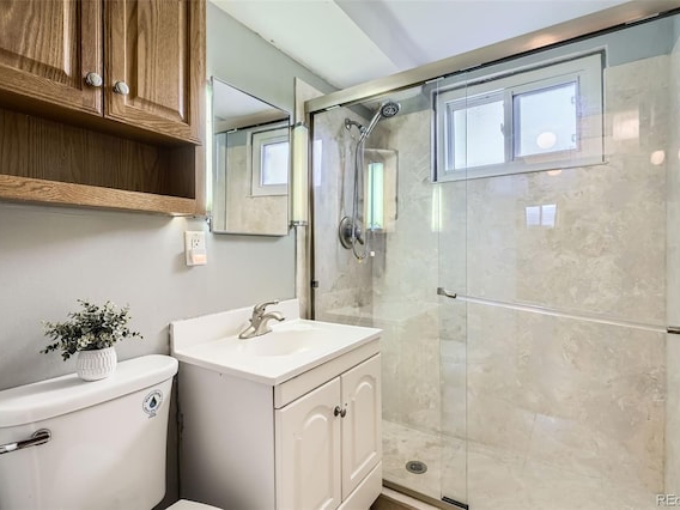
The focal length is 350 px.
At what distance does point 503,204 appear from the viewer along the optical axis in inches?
81.5

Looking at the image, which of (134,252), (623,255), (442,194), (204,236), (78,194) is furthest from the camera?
(442,194)

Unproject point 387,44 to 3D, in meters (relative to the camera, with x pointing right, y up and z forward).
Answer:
(0.25, 1.11, 1.85)

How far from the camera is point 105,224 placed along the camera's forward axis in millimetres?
1168

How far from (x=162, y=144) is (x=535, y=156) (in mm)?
1886

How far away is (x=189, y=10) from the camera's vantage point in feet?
3.98

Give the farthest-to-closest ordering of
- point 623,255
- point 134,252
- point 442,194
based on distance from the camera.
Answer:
1. point 442,194
2. point 623,255
3. point 134,252

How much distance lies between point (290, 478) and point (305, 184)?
1.39 metres

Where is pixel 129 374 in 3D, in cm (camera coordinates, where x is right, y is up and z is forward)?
(-62, -35, 107)

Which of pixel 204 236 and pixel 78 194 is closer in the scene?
pixel 78 194

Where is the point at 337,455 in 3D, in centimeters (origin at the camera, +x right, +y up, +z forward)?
(-1, -74, 130)

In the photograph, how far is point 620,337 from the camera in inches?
68.8

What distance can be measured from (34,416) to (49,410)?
1.1 inches

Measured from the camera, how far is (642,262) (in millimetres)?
1679

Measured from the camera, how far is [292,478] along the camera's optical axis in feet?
3.59

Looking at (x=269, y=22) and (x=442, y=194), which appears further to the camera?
(x=442, y=194)

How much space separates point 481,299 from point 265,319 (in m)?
1.32

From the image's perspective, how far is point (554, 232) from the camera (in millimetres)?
1924

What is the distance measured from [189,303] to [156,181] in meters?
0.48

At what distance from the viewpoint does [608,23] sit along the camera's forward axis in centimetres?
124

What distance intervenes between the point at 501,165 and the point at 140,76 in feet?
6.04

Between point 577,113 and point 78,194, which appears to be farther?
point 577,113

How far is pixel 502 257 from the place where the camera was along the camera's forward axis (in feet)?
6.85
